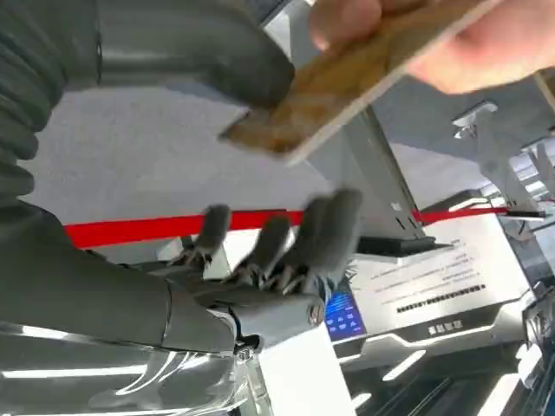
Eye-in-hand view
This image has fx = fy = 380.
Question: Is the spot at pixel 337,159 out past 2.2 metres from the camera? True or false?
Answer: False.

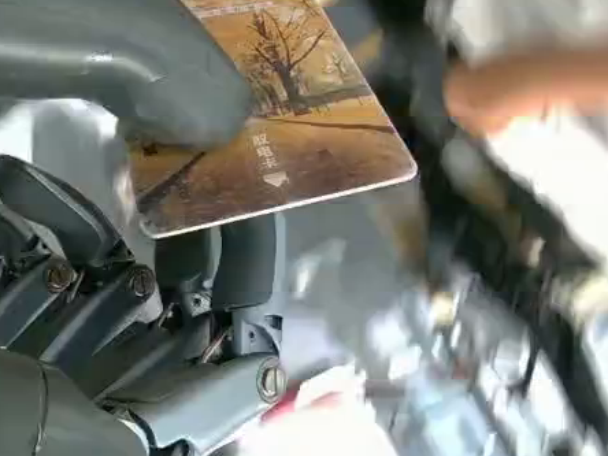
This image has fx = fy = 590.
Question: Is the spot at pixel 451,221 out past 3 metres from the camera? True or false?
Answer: False.

